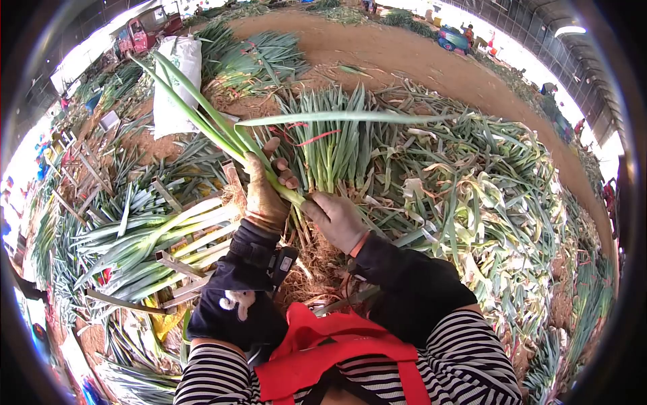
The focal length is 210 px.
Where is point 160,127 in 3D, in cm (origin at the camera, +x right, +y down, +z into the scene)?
(-109.9, -51.9, 107.1)

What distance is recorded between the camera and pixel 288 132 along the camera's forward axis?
114.2cm

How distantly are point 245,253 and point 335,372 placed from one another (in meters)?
0.228

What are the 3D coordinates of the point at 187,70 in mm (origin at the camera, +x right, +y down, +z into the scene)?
(-846, -857, 946)

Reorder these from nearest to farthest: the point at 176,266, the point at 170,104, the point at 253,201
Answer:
1. the point at 253,201
2. the point at 176,266
3. the point at 170,104

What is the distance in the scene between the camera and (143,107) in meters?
1.411

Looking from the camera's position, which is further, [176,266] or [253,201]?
[176,266]

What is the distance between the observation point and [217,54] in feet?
4.170

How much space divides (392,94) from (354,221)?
156.5 centimetres

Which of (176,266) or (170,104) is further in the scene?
(170,104)

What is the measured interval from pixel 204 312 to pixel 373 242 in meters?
0.302

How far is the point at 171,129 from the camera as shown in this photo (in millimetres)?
1096

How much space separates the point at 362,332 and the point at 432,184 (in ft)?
2.503

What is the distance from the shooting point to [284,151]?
3.484 feet

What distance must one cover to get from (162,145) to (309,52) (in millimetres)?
1901

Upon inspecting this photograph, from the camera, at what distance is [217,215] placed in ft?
2.321

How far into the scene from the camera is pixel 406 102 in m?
1.405

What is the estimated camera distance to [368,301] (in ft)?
2.306

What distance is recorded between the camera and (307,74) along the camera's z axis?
1.575m

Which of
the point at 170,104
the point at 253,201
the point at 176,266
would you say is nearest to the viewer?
the point at 253,201

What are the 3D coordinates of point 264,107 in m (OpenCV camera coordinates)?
(-0.375, -0.674, 1.332)

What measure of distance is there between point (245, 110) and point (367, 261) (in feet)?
4.532

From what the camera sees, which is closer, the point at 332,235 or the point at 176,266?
the point at 332,235
